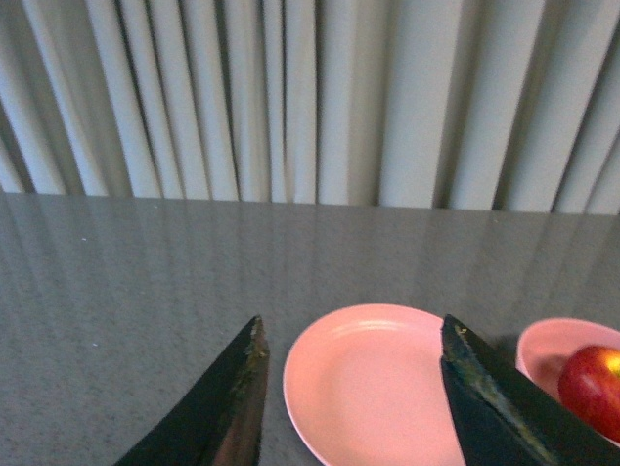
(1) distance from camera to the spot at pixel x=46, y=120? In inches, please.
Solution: It's roughly 27.5 inches from the lens.
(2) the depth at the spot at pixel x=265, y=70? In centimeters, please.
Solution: 61.5 centimeters.
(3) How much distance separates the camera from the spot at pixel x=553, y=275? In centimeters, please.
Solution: I'd say 55.5 centimeters.
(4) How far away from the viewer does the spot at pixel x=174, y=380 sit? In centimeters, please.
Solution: I'd estimate 37.6 centimeters.
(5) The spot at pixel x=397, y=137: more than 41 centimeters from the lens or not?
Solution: yes
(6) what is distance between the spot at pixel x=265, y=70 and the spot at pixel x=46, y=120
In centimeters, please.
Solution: My estimate is 41.6 centimeters.
